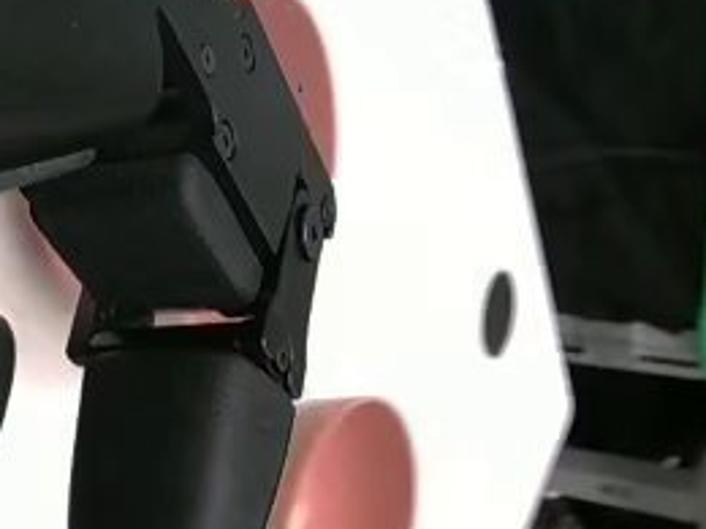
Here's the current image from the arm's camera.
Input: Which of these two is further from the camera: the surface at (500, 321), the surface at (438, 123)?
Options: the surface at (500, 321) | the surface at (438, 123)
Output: the surface at (500, 321)
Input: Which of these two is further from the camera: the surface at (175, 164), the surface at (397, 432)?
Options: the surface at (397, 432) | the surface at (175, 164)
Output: the surface at (397, 432)
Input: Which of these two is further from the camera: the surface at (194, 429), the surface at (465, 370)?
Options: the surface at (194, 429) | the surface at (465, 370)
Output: the surface at (465, 370)
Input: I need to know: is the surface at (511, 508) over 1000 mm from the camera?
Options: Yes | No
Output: No
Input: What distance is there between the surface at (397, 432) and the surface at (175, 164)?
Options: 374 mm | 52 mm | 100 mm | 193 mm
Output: 374 mm
